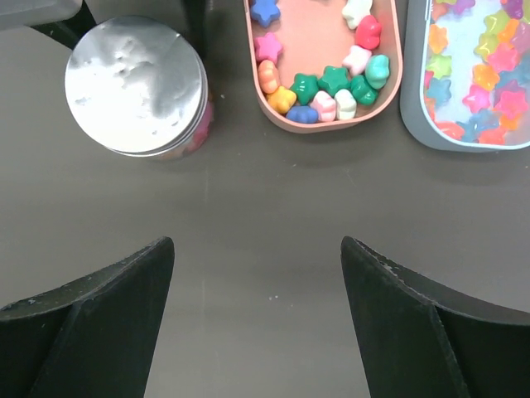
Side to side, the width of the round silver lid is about eight centimetres.
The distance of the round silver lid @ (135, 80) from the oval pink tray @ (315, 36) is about fourteen centimetres.
